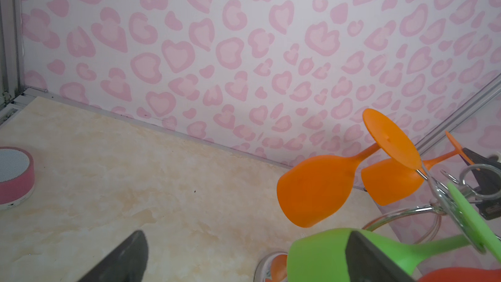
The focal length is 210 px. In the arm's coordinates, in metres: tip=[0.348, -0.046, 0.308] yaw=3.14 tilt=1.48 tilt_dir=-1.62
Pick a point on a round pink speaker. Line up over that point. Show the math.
Round pink speaker: pixel (0, 178)
Where the gripper would land: below the image
Error right in the image ≈ -0.226 m
Error up in the image ≈ 0.143 m
Image right, in the arm's axes = (cos(yaw), sin(yaw)) = (cos(3.14), sin(3.14)) = (-1.000, 0.002)
Image up, in the arm's axes = (-sin(yaw), cos(yaw)) = (-0.002, -1.000)
Move = error right × image right + error up × image up = -0.226 × (-1.000, 0.002) + 0.143 × (-0.002, -1.000) = (0.226, -0.143) m
New position = tip + move = (0.348, -0.046) + (0.226, -0.143) = (0.574, -0.189) m
Length of the move = √(0.226² + (-0.143)²) = 0.267 m
Lined up before moving (within 0.02 m)? 0.267 ≥ 0.02, so no
